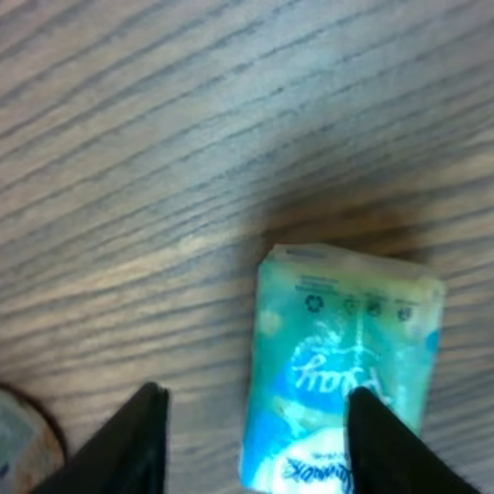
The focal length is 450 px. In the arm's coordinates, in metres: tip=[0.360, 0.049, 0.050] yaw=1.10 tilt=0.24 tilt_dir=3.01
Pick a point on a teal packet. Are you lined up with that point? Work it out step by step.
Teal packet: pixel (350, 303)
Going straight down, the gripper lands at: (275, 362)
Error right in the image ≈ 0.019 m
Error up in the image ≈ 0.016 m
Image right, in the arm's axes = (cos(yaw), sin(yaw)) = (cos(1.10), sin(1.10)) = (0.454, 0.891)
Image up, in the arm's axes = (-sin(yaw), cos(yaw)) = (-0.891, 0.454)
Move = error right × image right + error up × image up = 0.019 × (0.454, 0.891) + 0.016 × (-0.891, 0.454) = (-0.006, 0.024) m
Goal = tip + move = (0.360, 0.049) + (-0.006, 0.024) = (0.354, 0.073) m
Distance to move = √((-0.006)² + 0.024²) = 0.025 m
Lined up (within 0.02 m)? 0.025 ≥ 0.02, so no
